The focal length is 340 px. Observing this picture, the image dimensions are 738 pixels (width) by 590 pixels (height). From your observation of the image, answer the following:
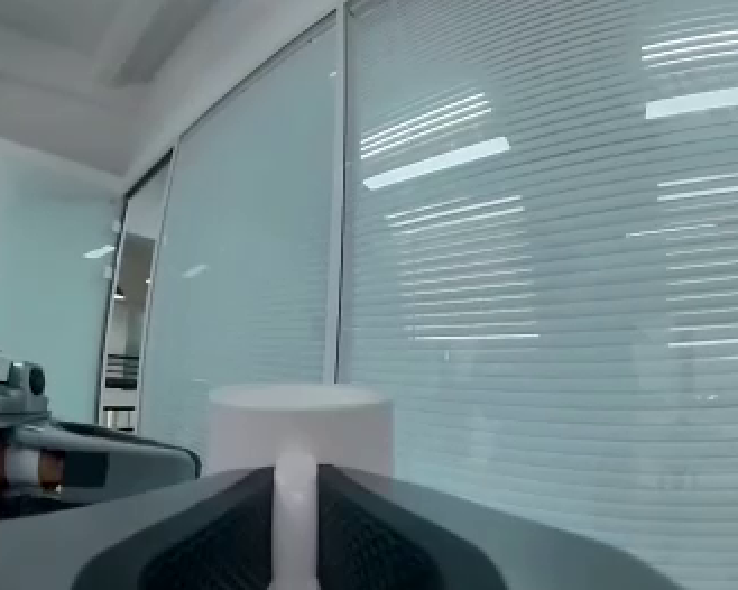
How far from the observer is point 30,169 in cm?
178.2

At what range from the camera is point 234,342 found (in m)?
0.998

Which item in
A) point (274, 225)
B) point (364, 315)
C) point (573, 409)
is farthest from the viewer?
point (274, 225)

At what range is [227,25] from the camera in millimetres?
1688

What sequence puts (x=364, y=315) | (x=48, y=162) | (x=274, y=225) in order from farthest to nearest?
1. (x=48, y=162)
2. (x=274, y=225)
3. (x=364, y=315)

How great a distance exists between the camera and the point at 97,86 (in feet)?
7.458

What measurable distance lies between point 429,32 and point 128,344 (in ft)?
8.772

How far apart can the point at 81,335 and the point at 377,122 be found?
2623mm

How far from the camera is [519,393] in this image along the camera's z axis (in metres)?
0.534

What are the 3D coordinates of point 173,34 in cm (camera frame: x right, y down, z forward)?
(-158.9, -230.9, 222.0)

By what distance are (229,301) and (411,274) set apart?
2.161ft

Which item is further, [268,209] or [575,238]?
[268,209]

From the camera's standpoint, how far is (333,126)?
92.6cm

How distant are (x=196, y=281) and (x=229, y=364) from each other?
448 mm

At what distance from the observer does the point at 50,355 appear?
5.971ft

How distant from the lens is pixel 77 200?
2072 mm

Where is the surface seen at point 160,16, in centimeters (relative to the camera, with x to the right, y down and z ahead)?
(-156.4, -228.9, 195.6)

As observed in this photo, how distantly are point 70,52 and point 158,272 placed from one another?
9.004 ft

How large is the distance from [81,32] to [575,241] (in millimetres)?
3719

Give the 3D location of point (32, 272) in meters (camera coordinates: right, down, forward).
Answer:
(-2.475, -0.196, 1.776)

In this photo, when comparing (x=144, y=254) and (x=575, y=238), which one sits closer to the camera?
(x=575, y=238)

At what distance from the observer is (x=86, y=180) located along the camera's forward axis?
2.137 metres

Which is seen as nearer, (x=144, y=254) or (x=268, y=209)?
(x=268, y=209)
